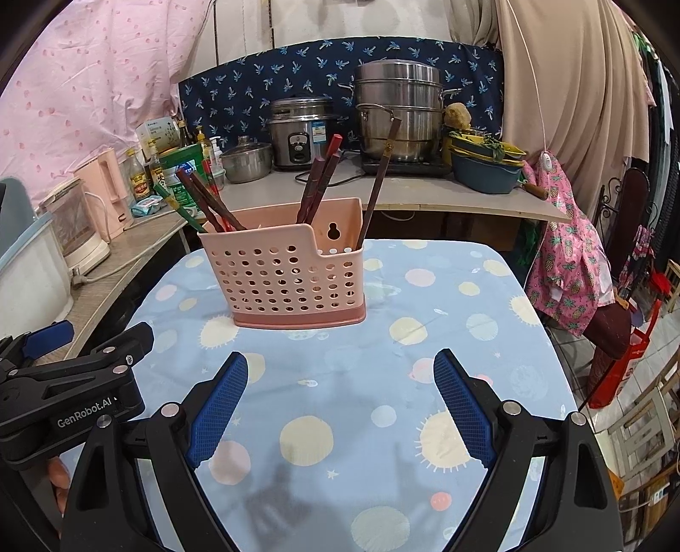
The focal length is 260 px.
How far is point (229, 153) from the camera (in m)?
0.743
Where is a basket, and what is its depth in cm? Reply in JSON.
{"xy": [284, 274], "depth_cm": 28.9}
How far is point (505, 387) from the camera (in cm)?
23.7
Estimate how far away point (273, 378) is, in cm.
27.8
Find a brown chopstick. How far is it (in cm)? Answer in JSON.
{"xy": [395, 121], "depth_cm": 19.5}
